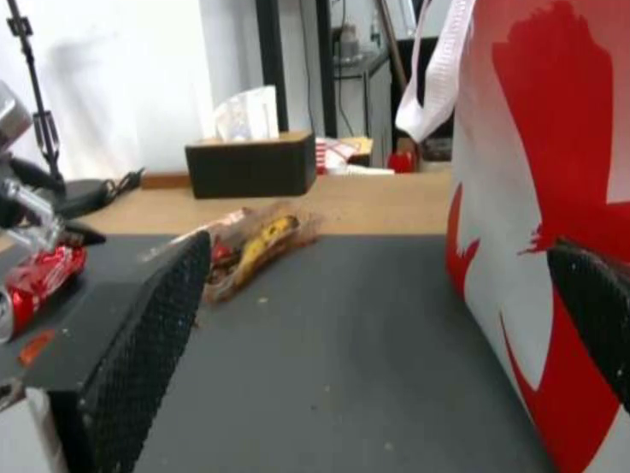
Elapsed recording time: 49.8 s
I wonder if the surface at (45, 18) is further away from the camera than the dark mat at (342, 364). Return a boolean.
True
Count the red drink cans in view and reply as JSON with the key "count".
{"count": 1}
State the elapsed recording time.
The elapsed recording time is 49.8 s.
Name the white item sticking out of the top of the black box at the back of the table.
A tissue
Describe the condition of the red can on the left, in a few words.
Crushed and lying on its side
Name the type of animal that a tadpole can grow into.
A frog or toad
